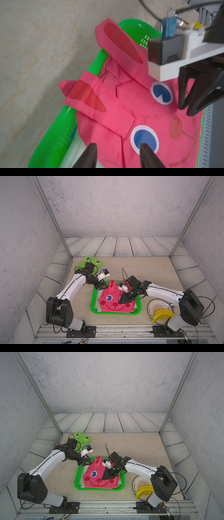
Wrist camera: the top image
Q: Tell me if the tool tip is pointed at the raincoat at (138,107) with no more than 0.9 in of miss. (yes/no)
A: no
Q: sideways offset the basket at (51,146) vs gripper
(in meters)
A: 0.090 m to the left, roughly.
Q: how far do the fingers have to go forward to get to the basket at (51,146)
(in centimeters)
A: Approx. 2.6 cm.
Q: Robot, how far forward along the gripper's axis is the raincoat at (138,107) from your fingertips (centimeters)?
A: Still 8.8 cm.
